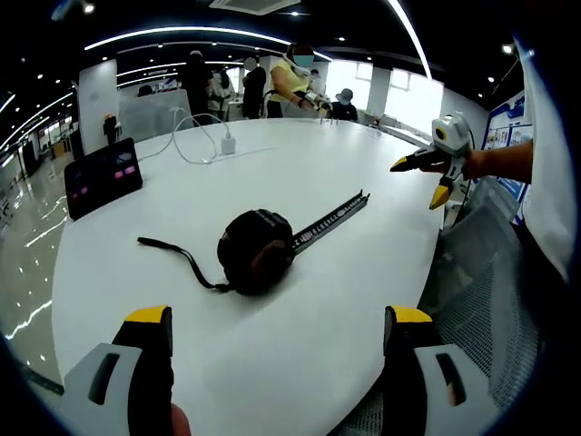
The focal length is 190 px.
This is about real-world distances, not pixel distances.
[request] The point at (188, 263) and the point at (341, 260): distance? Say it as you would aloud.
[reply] Two hundred nineteen millimetres
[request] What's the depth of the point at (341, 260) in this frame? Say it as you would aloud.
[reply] Two hundred seventy millimetres
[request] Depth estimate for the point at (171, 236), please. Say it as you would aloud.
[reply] Two hundred seventy-one millimetres
